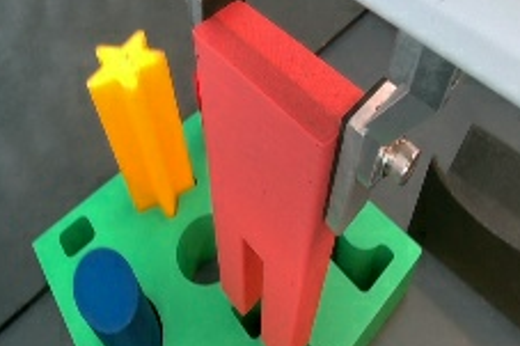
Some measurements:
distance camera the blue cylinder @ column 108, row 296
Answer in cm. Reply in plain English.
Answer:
Measured from the camera, the blue cylinder @ column 108, row 296 is 21.8 cm away.
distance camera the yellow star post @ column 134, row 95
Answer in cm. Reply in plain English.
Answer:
Measured from the camera, the yellow star post @ column 134, row 95 is 23.3 cm away.
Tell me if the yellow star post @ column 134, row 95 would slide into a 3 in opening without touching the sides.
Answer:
Yes.
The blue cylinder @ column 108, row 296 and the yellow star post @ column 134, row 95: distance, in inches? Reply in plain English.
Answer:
The distance of the blue cylinder @ column 108, row 296 from the yellow star post @ column 134, row 95 is about 3.9 in.
